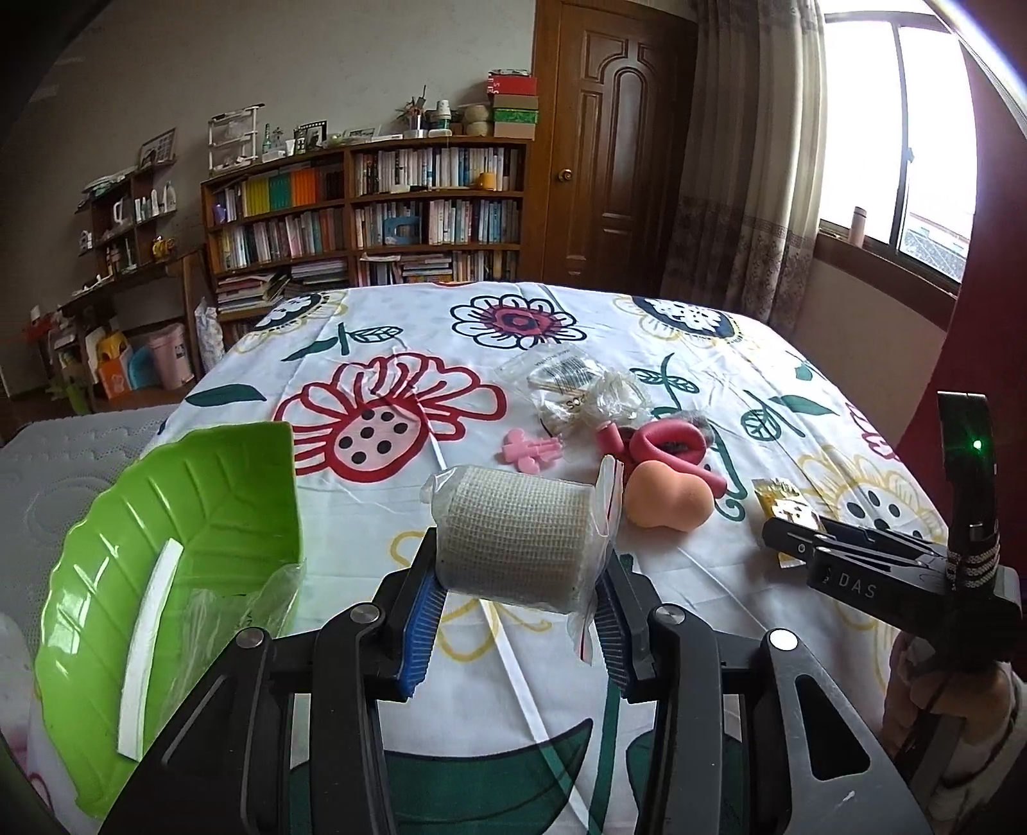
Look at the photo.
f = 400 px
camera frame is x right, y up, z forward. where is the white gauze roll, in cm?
(0.2, -2.5, 9.4)
